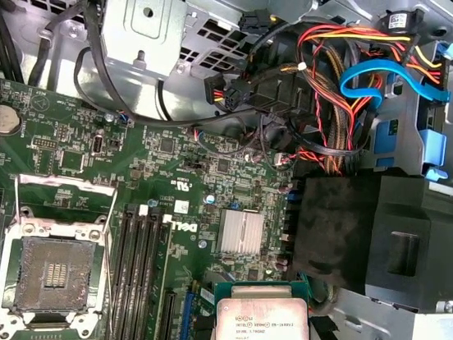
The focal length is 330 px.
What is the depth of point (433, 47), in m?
0.259
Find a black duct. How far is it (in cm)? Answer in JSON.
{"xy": [374, 247], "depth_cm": 25.5}
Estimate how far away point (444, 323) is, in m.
0.257
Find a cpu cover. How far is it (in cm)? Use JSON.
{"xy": [61, 181], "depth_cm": 25.8}
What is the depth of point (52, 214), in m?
0.255
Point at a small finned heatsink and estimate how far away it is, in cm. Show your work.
Position in the image: (244, 229)
Edges: (239, 253), (243, 211)
Size in pixels = √((243 - 239)² + (253 - 211)²) = 42 px
Actual size ≈ 4.2 cm
Distance = focal length · actual size / size in pixels = 330 · 4.2 / 42 = 33.0 cm
